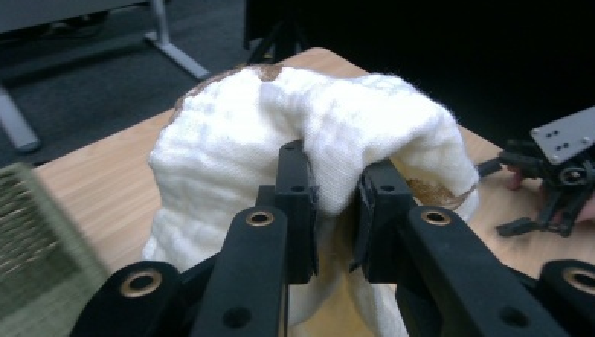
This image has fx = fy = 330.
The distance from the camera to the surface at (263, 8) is 149 centimetres.
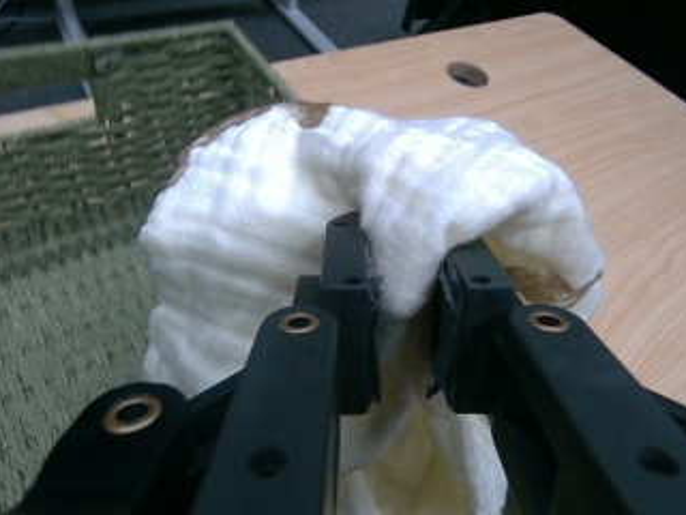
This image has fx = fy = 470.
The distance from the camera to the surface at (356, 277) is 8 centimetres.
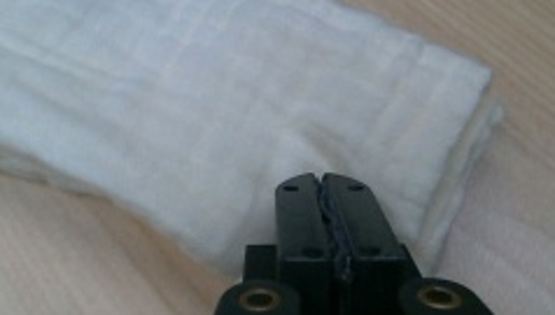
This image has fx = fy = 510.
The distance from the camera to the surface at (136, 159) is 10 centimetres.
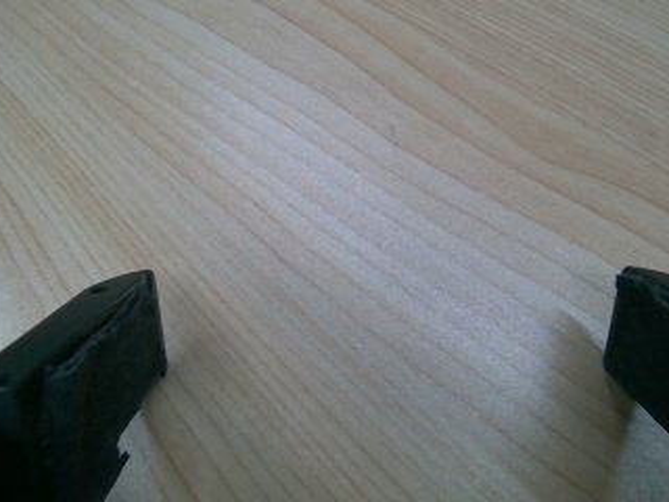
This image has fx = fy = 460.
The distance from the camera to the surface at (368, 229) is 11 centimetres.
